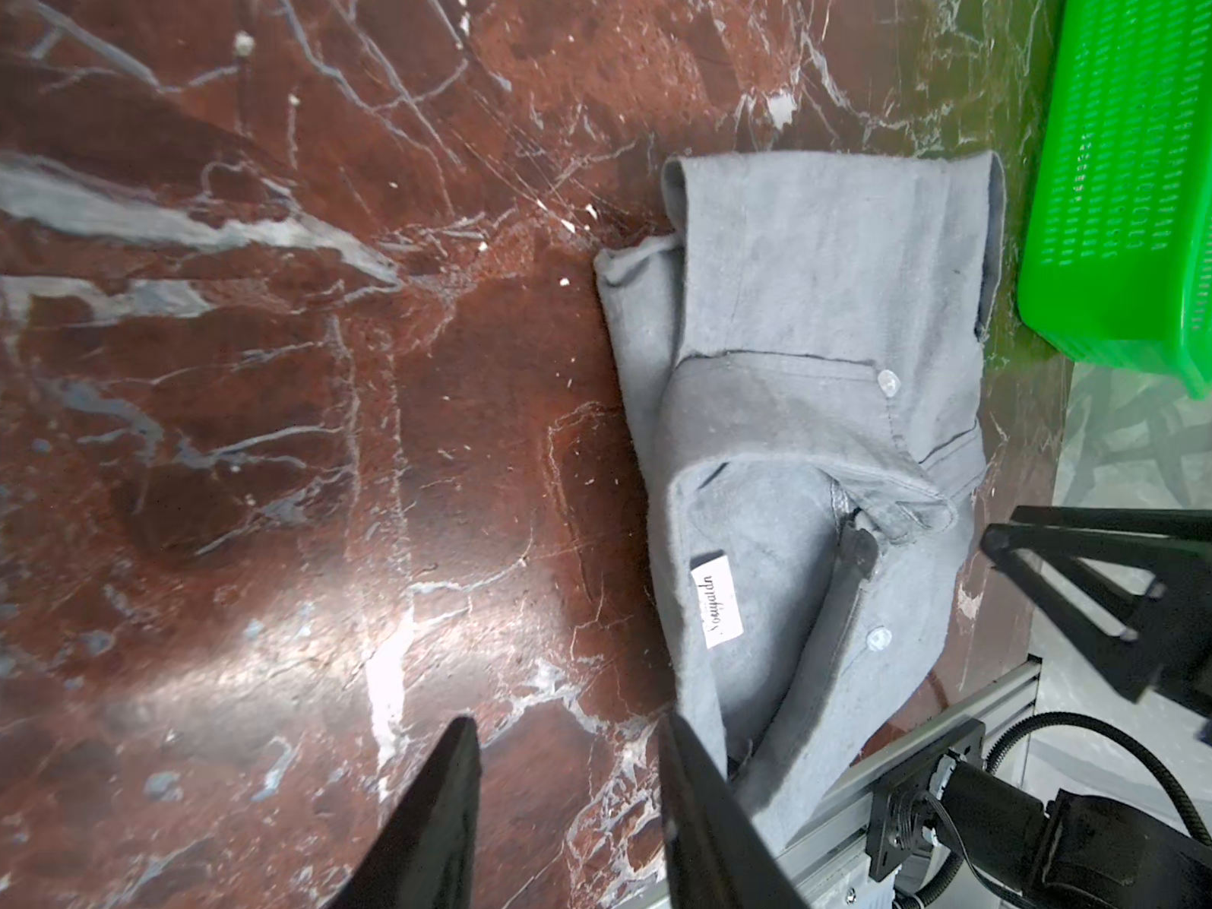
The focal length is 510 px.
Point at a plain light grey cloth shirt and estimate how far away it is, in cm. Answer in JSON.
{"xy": [798, 318], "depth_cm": 19.7}
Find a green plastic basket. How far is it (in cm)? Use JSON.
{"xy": [1162, 68], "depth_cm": 34.8}
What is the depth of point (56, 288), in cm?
10.5
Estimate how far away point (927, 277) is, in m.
0.224
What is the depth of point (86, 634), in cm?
11.4
